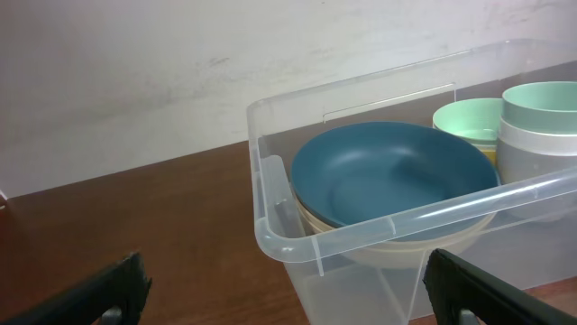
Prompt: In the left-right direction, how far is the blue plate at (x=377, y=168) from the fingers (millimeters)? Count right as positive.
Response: +113

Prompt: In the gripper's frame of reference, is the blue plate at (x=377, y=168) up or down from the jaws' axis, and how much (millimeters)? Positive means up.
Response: -100

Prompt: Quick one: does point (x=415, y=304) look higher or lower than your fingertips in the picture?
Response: lower

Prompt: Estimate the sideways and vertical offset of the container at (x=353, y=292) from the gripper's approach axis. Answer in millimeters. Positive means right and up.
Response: [+48, -108]

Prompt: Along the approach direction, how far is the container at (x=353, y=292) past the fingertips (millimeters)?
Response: 80

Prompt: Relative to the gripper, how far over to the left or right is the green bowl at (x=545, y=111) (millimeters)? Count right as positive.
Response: +204

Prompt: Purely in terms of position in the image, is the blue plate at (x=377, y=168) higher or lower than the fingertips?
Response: higher

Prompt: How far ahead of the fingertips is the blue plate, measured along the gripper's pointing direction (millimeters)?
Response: 265

